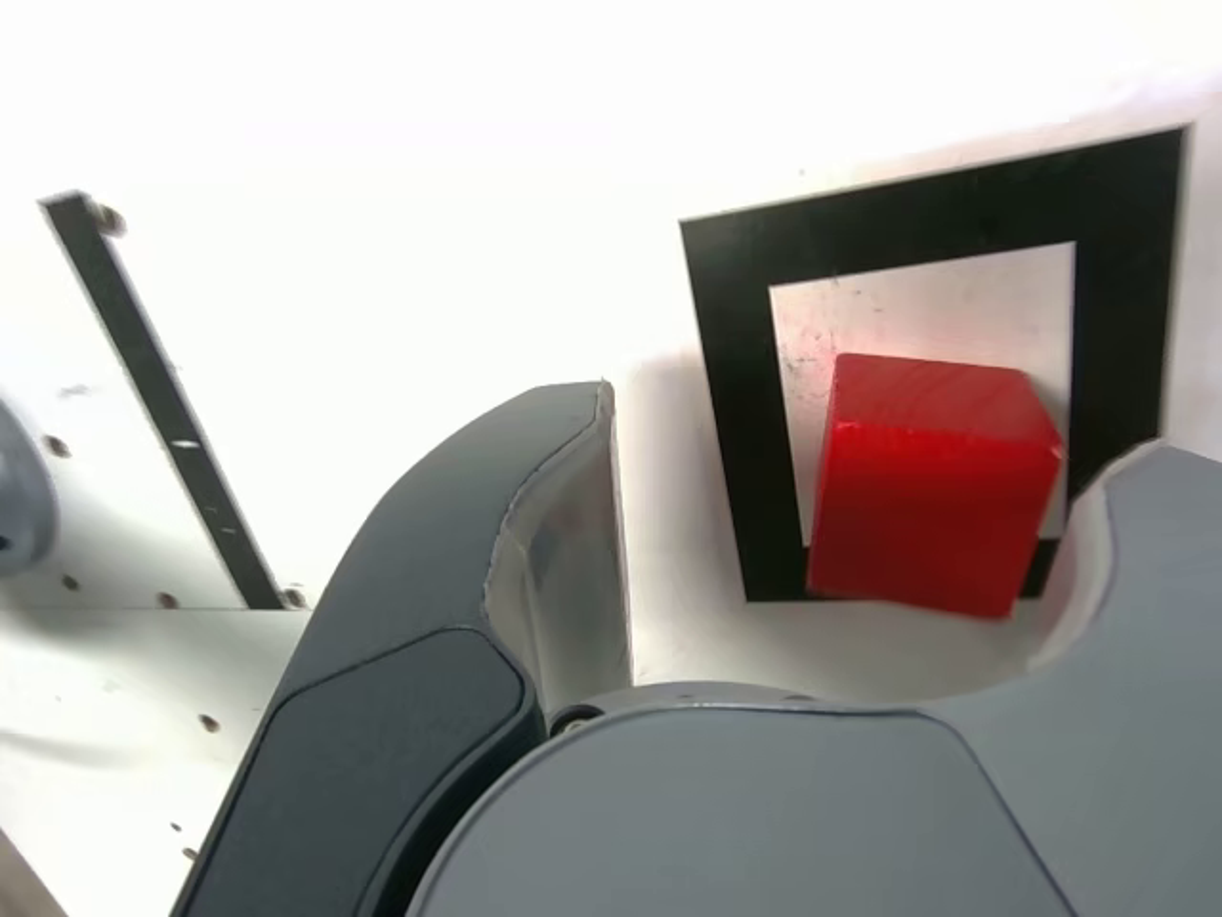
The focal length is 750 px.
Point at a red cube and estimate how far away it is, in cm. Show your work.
Location: (940, 463)
Opposite edges: (821, 467), (1046, 500)
Size in pixels = √((1046 - 821)² + (500 - 467)²) = 227 px
Physical size ≈ 3.9 cm
Distance from the camera = focal length · physical size / size in pixels = 750 · 3.9 / 227 = 12.9 cm
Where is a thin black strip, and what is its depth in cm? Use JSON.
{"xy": [69, 211], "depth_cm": 22.1}
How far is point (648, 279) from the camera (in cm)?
17.9
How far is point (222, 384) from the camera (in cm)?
23.4
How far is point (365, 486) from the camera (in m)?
0.235
